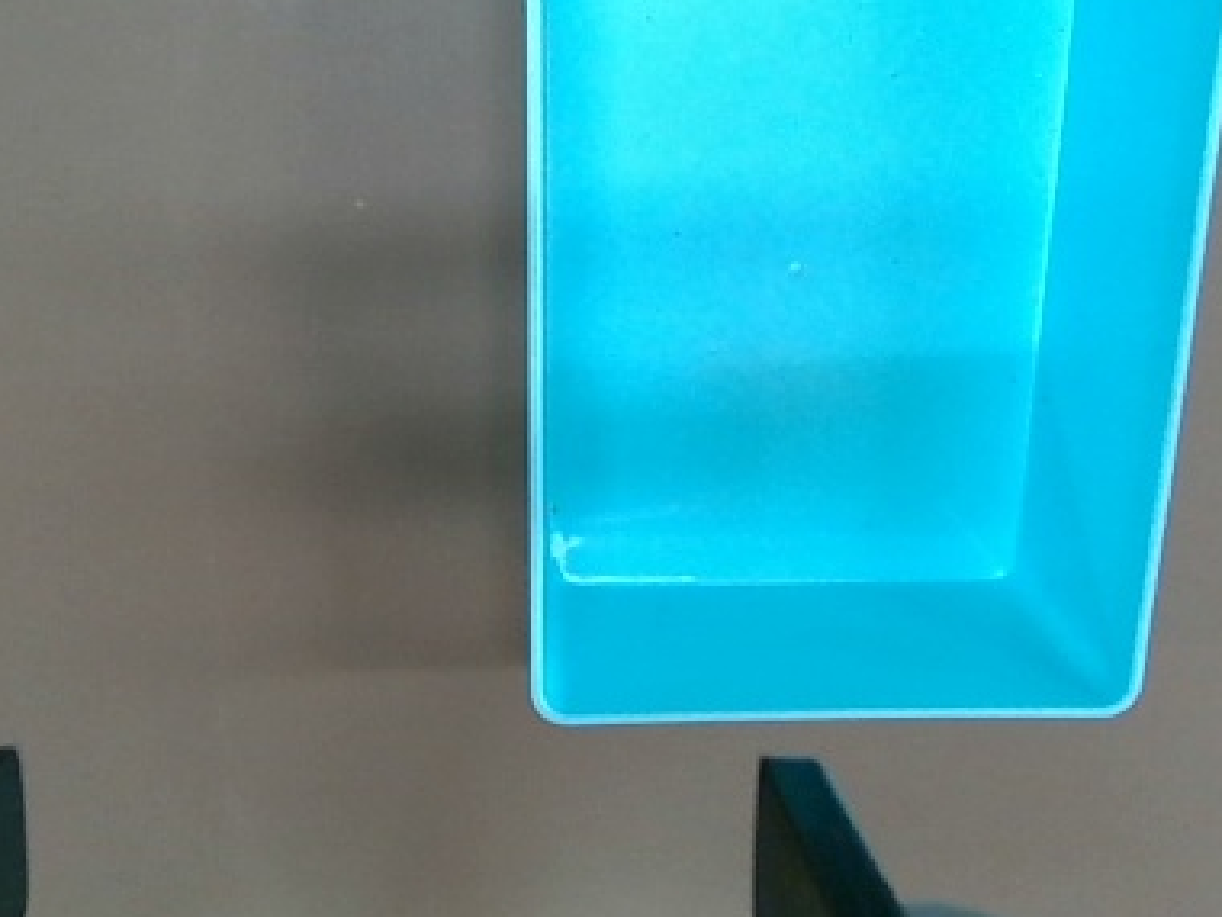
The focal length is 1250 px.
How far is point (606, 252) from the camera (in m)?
0.544
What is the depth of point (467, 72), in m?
0.524
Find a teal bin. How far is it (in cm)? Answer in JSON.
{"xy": [873, 123], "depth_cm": 52.8}
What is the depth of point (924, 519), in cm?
57.4
